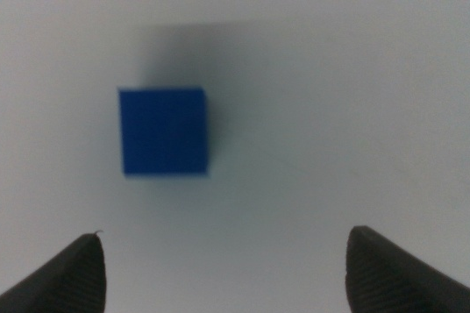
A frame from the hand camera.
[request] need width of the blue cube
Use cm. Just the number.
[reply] 5.0
